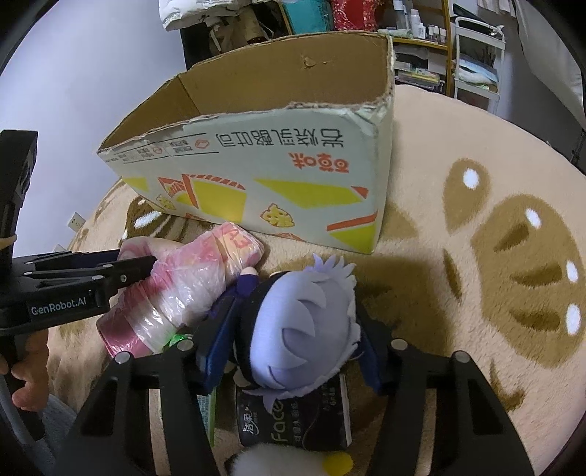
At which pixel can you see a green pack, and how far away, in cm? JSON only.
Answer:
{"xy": [207, 414], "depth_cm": 9.7}

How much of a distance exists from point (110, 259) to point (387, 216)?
23.5 cm

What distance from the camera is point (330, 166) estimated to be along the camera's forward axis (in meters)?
0.09

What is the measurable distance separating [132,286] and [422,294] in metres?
0.20

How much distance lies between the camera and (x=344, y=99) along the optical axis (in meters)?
0.18

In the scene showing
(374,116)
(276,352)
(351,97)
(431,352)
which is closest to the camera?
(374,116)

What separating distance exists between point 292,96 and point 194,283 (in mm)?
197

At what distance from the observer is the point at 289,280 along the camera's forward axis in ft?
0.35

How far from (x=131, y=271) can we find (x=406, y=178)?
0.23 meters

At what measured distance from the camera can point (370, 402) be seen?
104mm

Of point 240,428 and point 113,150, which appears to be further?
point 113,150

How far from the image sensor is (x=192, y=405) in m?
0.05

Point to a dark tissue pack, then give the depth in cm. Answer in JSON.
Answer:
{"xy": [293, 425], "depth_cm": 9.2}

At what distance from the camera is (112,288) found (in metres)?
0.10

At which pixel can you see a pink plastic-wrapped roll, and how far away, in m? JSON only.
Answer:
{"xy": [190, 282], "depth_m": 0.131}

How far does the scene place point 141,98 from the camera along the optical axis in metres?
0.80

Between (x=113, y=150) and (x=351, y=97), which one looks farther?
(x=351, y=97)

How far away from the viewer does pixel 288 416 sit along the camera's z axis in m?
0.10

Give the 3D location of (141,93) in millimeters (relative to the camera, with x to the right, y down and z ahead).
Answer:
(-778, -772, 777)

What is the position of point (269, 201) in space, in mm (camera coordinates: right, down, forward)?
(-13, -24, 130)
